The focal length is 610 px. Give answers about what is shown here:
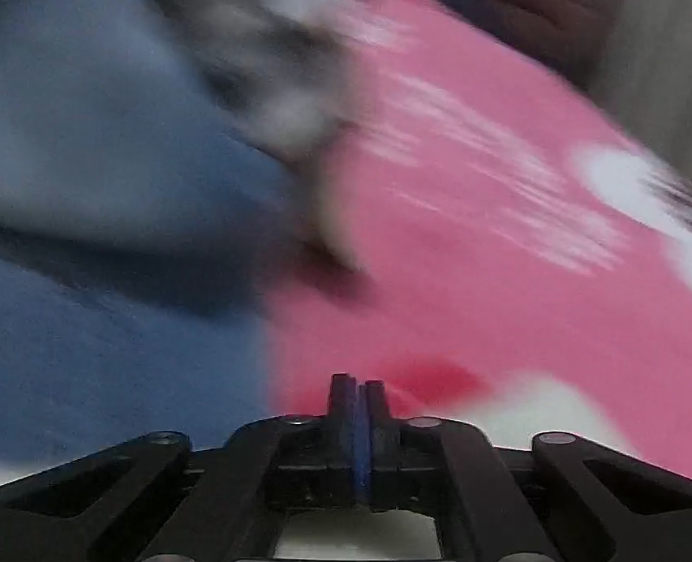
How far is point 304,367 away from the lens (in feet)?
0.74

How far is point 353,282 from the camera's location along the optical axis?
0.27 meters

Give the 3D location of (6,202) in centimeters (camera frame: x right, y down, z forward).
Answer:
(-9.1, -2.0, 14.4)

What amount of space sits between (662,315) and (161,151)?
255 mm

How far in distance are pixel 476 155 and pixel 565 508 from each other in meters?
0.32

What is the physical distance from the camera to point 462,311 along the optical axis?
263mm

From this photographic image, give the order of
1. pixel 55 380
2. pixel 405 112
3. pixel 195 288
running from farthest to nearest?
pixel 405 112 → pixel 195 288 → pixel 55 380

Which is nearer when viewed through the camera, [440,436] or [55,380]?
[440,436]

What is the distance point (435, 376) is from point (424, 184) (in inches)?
5.32

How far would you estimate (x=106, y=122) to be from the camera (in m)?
0.16

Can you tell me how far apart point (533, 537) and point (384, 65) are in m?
0.43

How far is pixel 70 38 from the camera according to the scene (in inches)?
5.77

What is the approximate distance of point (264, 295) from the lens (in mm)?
240

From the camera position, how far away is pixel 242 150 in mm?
192

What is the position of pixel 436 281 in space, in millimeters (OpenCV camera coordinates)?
(41, 0, 274)

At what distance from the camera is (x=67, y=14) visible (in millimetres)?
145

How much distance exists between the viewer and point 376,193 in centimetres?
31.7

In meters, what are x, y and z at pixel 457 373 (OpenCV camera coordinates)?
(0.044, 0.037, 0.236)

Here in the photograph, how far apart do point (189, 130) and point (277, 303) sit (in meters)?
0.09

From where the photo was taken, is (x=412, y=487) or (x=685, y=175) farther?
(x=685, y=175)

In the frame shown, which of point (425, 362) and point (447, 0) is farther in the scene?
point (447, 0)

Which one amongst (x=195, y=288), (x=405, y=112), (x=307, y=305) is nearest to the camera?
(x=195, y=288)

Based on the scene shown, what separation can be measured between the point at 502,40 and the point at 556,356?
103.3 centimetres
